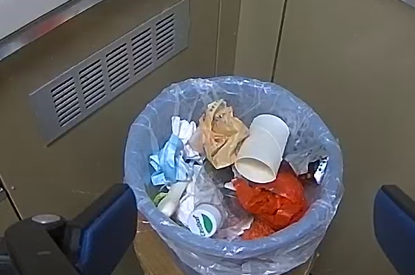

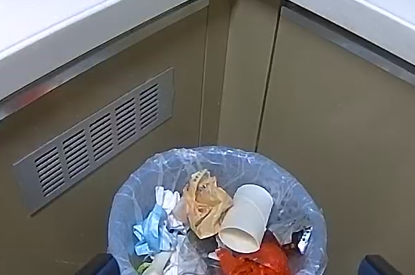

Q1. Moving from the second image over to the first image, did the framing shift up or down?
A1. Down.

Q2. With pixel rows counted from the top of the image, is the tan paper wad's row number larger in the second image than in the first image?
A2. Yes.

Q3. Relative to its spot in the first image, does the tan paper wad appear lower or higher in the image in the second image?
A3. Lower.

